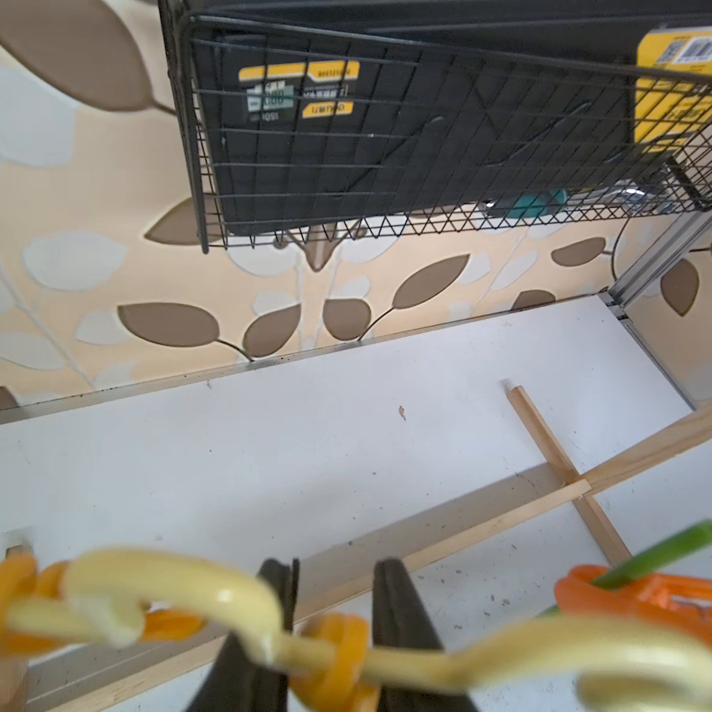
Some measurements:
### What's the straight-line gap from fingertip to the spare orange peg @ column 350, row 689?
2.8 centimetres.

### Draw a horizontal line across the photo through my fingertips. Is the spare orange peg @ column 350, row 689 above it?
No.

